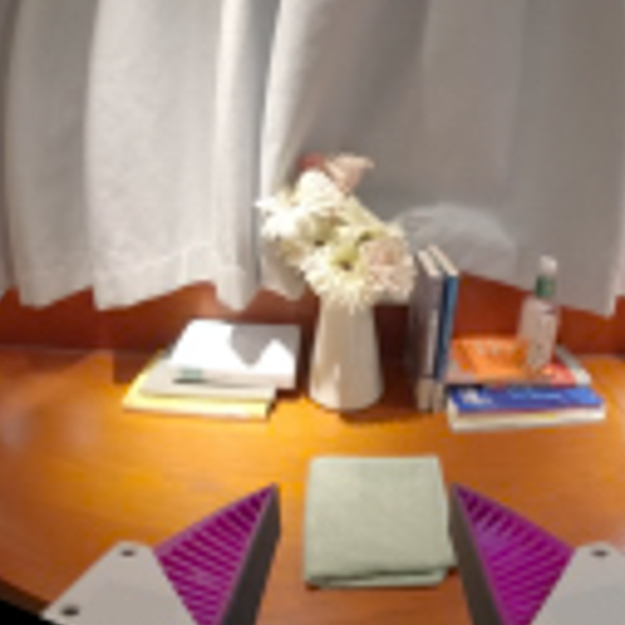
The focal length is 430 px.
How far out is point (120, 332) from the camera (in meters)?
0.93

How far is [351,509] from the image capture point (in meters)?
0.51

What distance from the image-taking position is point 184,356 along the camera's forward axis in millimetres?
759

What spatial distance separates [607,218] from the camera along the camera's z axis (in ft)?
1.94

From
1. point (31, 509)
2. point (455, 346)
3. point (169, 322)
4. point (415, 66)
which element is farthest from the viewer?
point (169, 322)

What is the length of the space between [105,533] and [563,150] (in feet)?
3.08

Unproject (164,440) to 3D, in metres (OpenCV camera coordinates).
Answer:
(-0.247, 0.207, 0.659)

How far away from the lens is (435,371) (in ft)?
2.23

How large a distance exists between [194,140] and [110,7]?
1.031ft

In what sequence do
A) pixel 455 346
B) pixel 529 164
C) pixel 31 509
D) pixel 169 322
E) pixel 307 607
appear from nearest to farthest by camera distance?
pixel 307 607 < pixel 31 509 < pixel 529 164 < pixel 455 346 < pixel 169 322

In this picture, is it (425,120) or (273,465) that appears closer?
(273,465)

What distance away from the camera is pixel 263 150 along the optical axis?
0.60 metres

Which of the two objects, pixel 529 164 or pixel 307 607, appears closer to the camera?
pixel 307 607

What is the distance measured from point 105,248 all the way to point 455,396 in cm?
64.5

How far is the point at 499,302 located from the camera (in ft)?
2.65

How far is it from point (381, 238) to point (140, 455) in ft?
1.63

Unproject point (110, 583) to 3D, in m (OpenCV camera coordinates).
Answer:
(-0.050, 0.063, 0.078)

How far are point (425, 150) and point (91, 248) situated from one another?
608mm

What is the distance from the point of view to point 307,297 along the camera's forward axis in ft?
2.77

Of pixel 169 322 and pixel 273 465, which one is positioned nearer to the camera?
pixel 273 465

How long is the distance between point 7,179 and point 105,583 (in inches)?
34.71

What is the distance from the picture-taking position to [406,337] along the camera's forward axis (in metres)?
0.81

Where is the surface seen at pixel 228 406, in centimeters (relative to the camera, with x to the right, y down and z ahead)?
(-14.5, 15.8, 71.6)
